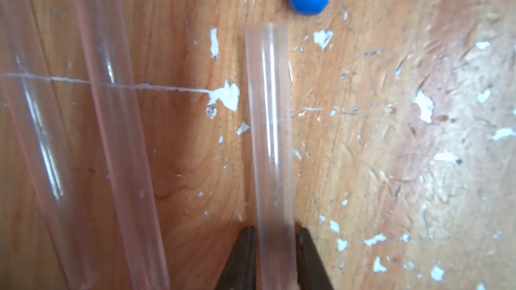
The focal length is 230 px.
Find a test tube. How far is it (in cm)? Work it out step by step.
Pixel: (262, 62)
Endpoints: (254, 173), (292, 171)
Apparent span = sqrt((292 - 254)^2 + (173 - 171)^2) = 38 px
Real span: about 1.5 cm
Depth = focal length * real span / apparent span = 230 * 1.5 / 38 = 9.1 cm
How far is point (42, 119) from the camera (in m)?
0.105
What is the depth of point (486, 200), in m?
0.084
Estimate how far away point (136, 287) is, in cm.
11.0
